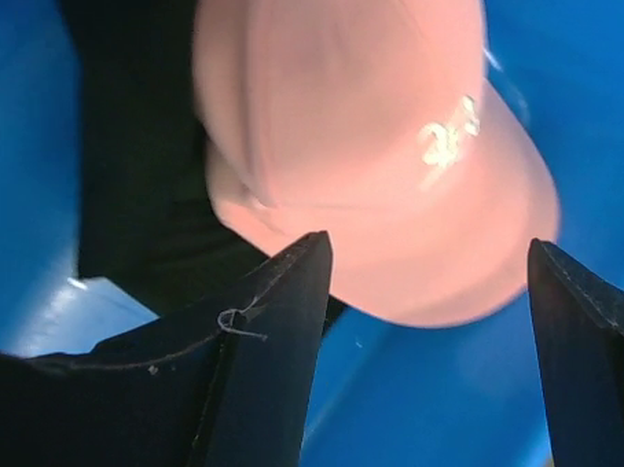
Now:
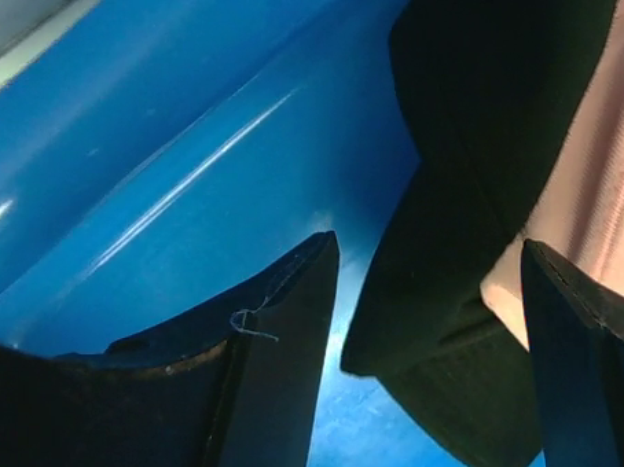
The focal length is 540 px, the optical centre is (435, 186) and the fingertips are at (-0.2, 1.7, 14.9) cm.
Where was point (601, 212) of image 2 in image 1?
[253, 110]
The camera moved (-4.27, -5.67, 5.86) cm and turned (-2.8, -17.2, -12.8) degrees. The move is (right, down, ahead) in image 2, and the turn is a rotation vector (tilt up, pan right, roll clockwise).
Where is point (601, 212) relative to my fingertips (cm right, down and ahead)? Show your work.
In image 1: (253, 110)
Lens distortion: small
Without the rotation = (253, 110) rotated by (2.8, 17.2, 12.8) degrees = (443, 68)
Disparity in x = 443 − 601 = -158 px
Pixels from centre = 443 − 435 = 8 px
Depth = (focal length × move right − pixels from centre × move ahead) ÷ disparity = (540 × (-4.27) − 8 × 5.86) ÷ (-158) = (-2305.8 − 46.88) ÷ (-158) = -2352.68 ÷ (-158) = 14.9 cm
Right of the camera = (x − centre x) × depth ÷ focal length = (601 − 435) × 14.9 ÷ 540 = 4.6 cm
Down from the camera = (y − centre y) × depth ÷ focal length = (212 − 186) × 14.9 ÷ 540 = 0.7 cm
From the fingertips = (right, down, depth) − fingertips = (4.6, 0.7, 14.9) − (-0.2, 1.7, 14.9) = (4.8, -1.0, 0.0) cm
Would the fingertips close on that exact spot? maybe
